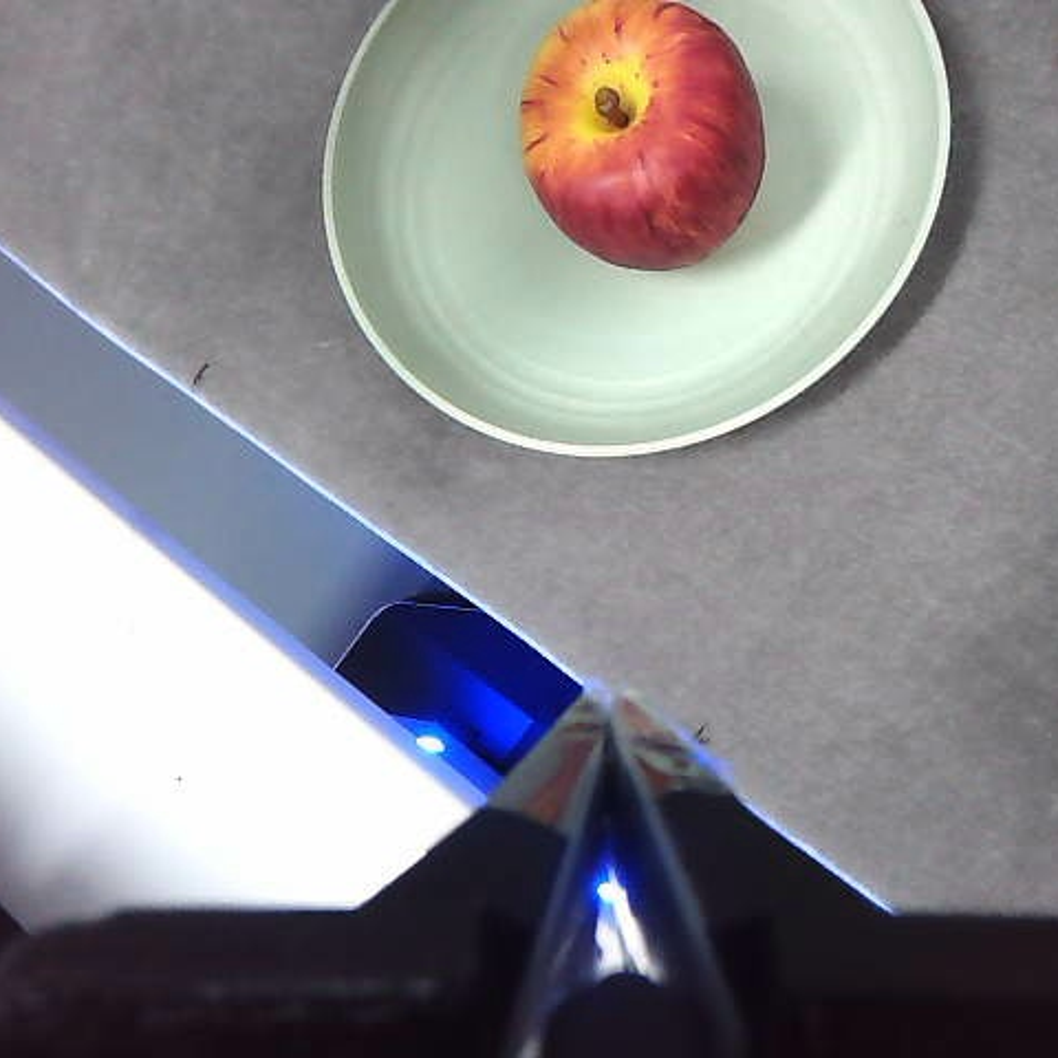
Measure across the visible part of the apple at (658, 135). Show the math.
Physical size ≈ 6.8 cm
Edge pixels: (521, 135), (763, 135)
Size in pixels = 763 - 521 = 242 px
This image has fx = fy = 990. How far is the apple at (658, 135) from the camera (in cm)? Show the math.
Distance = focal length × physical size / size in pixels = 990 × 6.8 / 242 = 27.8 cm
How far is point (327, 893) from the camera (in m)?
0.32
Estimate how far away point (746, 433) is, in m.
0.32
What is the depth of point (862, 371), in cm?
31.4
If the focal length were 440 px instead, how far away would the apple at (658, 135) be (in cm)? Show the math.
Distance = focal length × physical size / size in pixels = 440 × 6.8 / 242 = 12.4 cm
